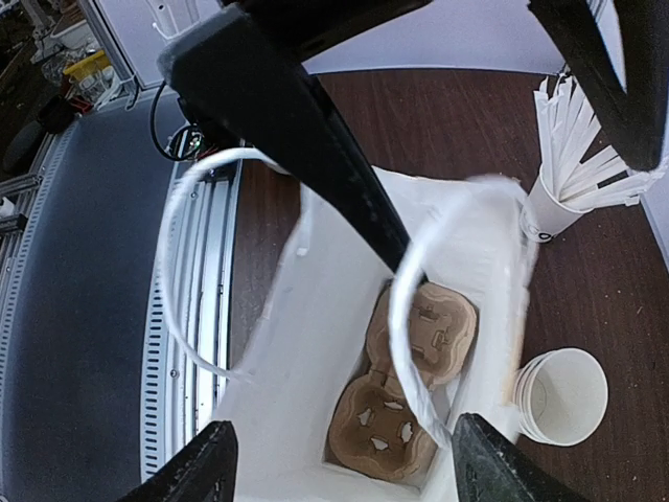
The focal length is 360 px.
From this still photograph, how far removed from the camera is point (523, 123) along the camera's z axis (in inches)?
22.05

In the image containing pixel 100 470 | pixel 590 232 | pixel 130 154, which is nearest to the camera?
pixel 100 470

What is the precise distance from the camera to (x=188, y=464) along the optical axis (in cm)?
6.5

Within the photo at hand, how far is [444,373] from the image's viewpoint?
350mm

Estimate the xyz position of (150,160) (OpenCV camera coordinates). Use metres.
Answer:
(-0.346, -0.160, 0.571)

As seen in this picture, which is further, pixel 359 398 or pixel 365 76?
pixel 365 76

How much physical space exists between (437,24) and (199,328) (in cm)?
68.8

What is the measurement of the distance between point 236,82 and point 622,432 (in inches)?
22.24

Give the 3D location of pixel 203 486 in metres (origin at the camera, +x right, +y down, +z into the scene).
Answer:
(-0.032, 0.055, 0.065)

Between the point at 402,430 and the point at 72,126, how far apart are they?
925 mm

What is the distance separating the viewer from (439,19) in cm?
58.0

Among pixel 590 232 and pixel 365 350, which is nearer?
pixel 365 350

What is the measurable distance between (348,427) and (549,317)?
0.296 metres

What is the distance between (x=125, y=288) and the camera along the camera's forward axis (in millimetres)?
466

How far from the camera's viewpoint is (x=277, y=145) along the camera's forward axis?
0.229ft

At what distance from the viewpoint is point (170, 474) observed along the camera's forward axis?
0.199 feet

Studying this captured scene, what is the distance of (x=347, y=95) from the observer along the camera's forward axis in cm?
60.6

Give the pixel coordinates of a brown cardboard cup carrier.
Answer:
(402, 403)
